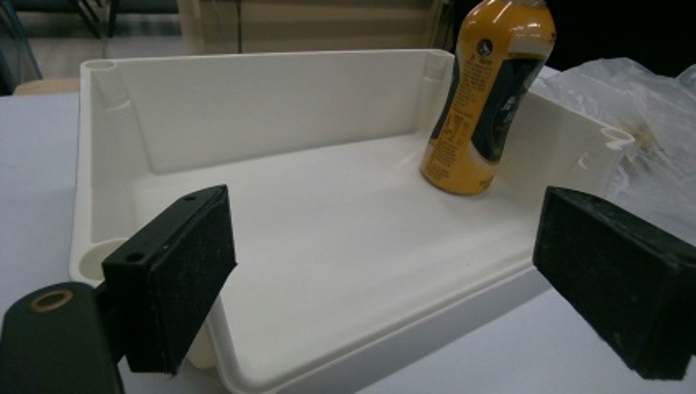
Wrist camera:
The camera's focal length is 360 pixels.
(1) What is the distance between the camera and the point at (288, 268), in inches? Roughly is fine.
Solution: 8in
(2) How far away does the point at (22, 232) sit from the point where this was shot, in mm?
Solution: 216mm
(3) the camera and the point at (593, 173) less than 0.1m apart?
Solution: no
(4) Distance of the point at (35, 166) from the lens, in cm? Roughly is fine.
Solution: 27cm
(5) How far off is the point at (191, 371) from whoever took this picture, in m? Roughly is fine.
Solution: 0.16m
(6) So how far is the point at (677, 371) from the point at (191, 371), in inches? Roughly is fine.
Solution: 7in
